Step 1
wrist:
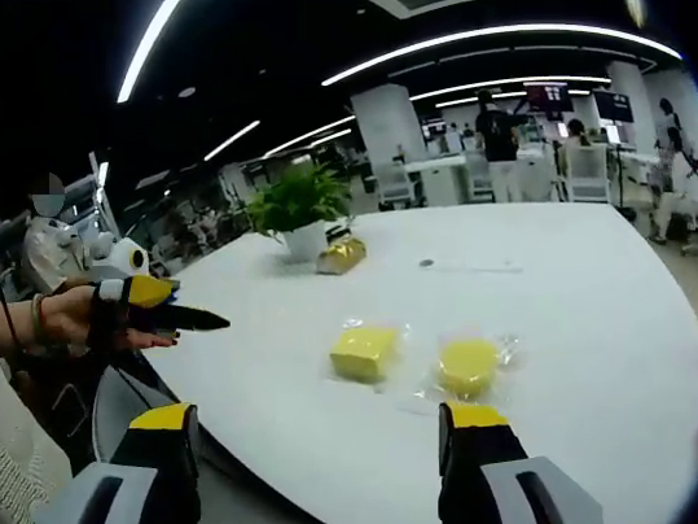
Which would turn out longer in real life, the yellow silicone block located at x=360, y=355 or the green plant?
the green plant
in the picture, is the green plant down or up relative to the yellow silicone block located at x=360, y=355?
up
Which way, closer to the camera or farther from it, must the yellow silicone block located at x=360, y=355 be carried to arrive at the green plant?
farther
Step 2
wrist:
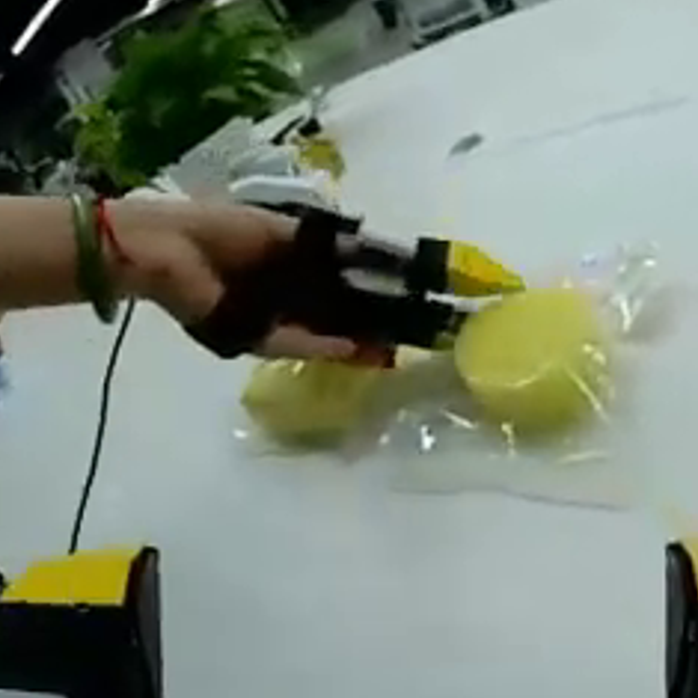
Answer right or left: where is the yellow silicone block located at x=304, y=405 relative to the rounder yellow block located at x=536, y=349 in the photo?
left
